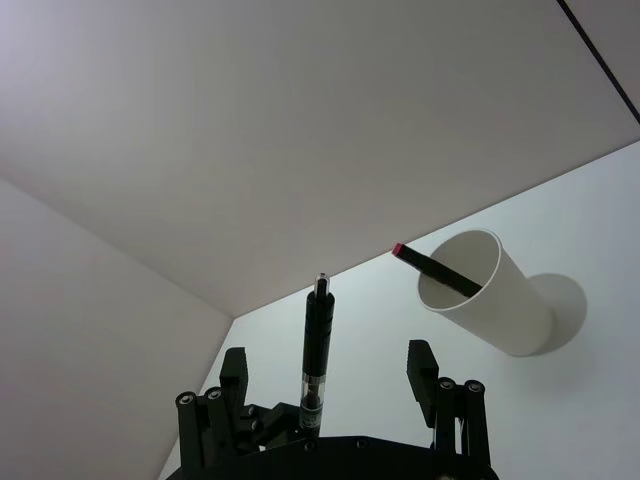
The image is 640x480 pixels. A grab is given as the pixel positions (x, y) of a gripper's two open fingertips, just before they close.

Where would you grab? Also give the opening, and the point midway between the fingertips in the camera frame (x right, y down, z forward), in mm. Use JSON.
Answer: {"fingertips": [[410, 274], [484, 216]], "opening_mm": 89, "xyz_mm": [123, 6, 378]}

